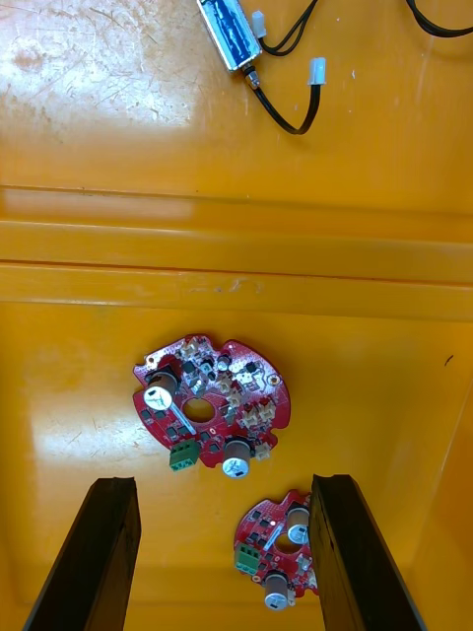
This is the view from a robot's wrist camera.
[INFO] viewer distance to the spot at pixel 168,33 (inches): 7
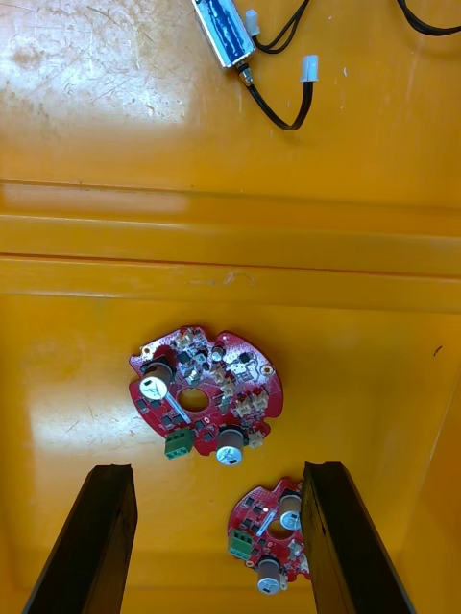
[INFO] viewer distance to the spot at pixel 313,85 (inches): 7
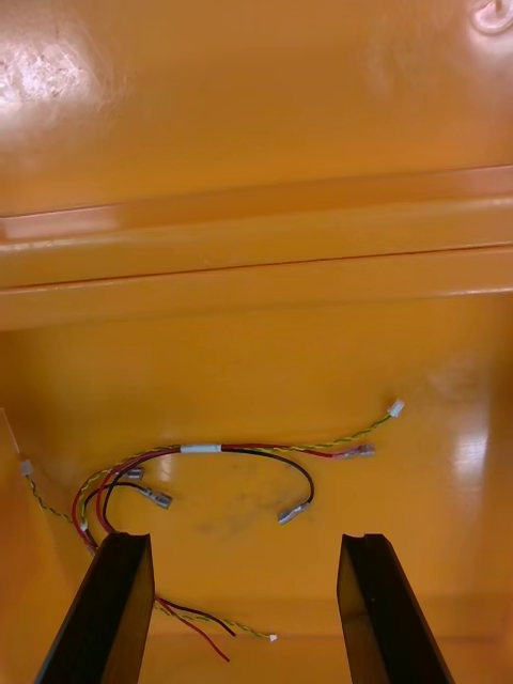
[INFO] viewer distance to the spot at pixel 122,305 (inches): 6
